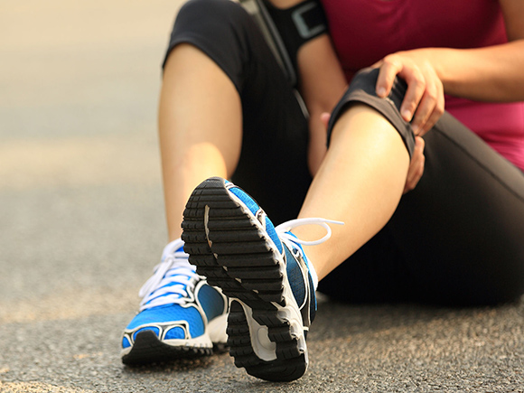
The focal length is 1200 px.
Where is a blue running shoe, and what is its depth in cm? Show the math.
Pixel: (254, 276)
Edges: (214, 177), (297, 378)
Size in the image = sqrt((297 - 214)**2 + (378 - 177)**2) = 217 px
True size ~ 25.5 cm
Depth = focal length * true size / size in the image = 1200 * 25.5 / 217 = 141.0 cm
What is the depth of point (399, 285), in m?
1.83
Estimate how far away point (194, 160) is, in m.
1.66
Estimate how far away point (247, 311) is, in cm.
143.4
